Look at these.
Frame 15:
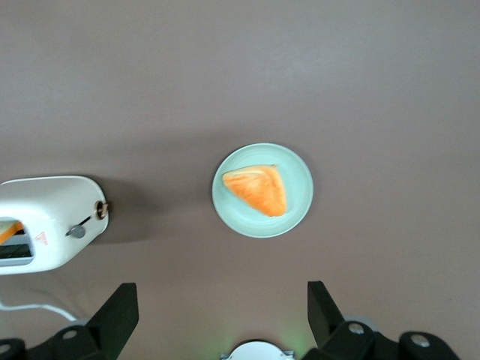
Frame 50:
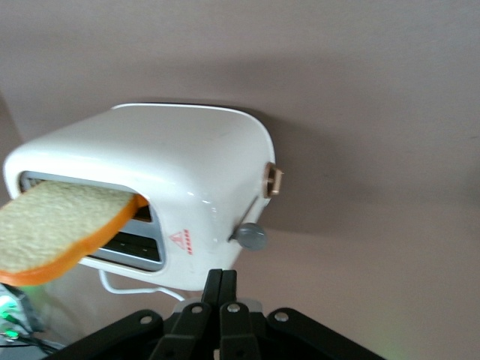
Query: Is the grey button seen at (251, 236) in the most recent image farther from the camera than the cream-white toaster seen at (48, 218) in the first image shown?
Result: No.
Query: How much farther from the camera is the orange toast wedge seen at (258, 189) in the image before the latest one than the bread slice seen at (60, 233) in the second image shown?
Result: 0.340 metres.
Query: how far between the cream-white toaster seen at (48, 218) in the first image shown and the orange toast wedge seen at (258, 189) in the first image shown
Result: Roughly 0.357 metres.
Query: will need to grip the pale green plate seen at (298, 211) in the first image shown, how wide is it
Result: Roughly 0.203 metres.
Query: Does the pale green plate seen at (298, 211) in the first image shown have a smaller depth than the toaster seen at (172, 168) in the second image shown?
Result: No.
